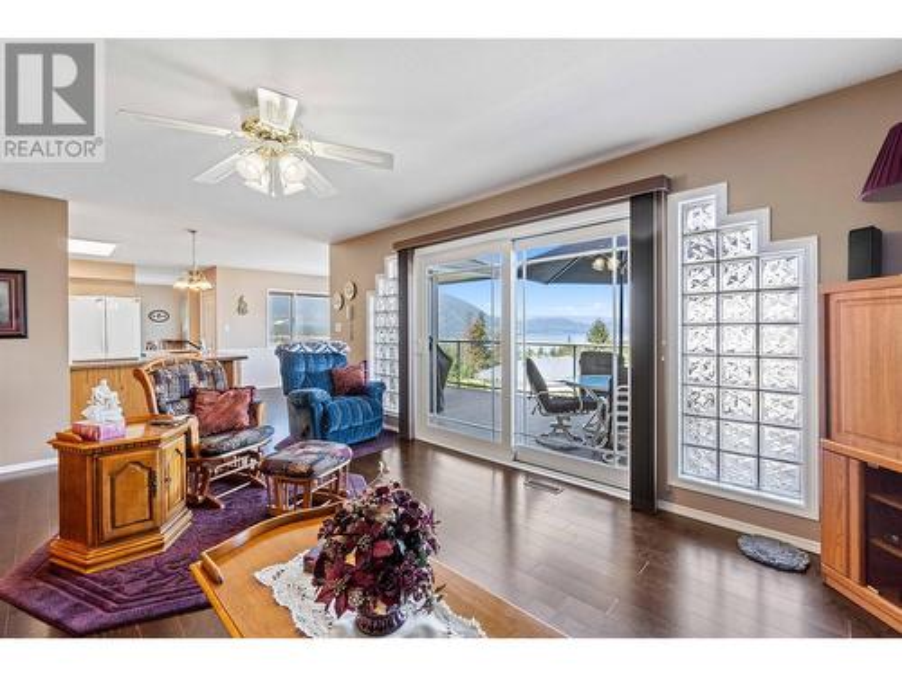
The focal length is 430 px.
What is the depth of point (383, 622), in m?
1.057
